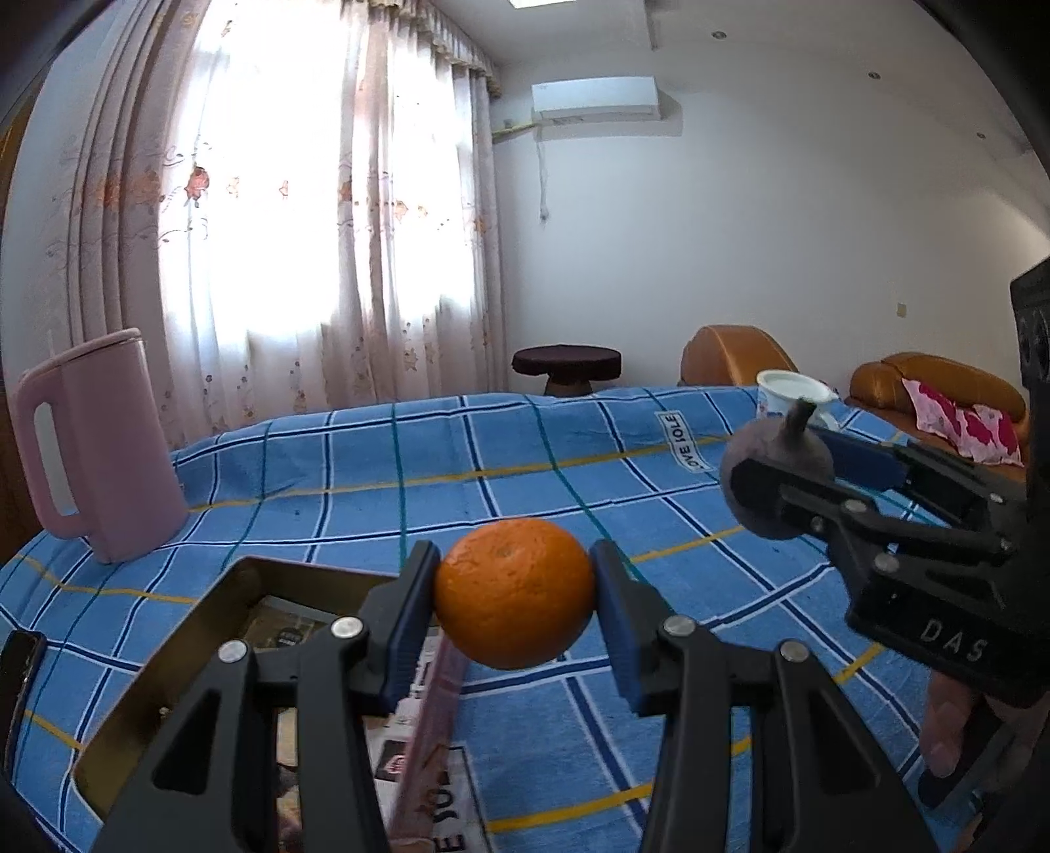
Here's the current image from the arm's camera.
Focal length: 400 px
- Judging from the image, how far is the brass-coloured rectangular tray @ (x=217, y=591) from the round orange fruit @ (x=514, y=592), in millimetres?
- 201 millimetres
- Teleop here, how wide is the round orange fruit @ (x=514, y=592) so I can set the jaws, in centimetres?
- It's about 4.3 centimetres across.
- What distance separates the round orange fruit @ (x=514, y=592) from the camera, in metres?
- It's about 0.092 metres away.
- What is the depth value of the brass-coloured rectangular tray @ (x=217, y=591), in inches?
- That's 7.0 inches.
